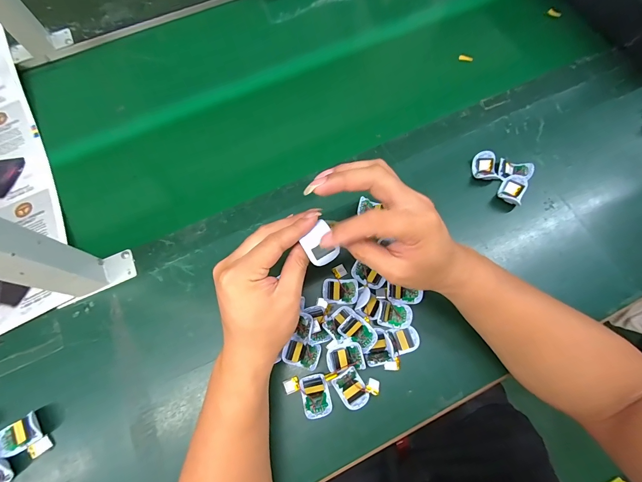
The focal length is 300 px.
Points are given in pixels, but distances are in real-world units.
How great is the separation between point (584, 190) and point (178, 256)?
0.557 meters

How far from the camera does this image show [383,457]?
469 millimetres

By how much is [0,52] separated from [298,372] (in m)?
0.707

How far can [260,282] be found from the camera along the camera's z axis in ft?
0.820

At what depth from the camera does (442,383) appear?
1.119ft

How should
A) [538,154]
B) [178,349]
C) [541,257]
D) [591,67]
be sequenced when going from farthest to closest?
[591,67], [538,154], [541,257], [178,349]

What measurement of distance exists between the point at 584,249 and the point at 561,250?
0.030 m

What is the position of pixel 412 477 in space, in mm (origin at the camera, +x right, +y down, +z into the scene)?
(133, 347, 443)

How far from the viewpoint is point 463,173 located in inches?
17.09

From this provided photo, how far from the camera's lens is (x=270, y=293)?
0.253 metres

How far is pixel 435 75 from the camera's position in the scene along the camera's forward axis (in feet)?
2.596

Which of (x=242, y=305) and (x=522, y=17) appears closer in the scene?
(x=242, y=305)

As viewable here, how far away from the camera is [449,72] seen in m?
0.768

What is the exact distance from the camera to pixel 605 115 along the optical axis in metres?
0.473

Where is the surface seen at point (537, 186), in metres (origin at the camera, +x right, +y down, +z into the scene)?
(0.295, -0.074, 0.419)

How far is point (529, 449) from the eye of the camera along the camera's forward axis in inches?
17.71

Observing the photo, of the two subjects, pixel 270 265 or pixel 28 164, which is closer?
pixel 270 265

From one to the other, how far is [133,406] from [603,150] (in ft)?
2.312

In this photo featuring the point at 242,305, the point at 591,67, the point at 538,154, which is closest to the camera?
the point at 242,305

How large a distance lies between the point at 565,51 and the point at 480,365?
589 mm

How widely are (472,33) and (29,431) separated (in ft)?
3.323

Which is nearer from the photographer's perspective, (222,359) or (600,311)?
(222,359)

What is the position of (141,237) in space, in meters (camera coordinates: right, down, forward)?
(-0.330, -0.005, 0.557)
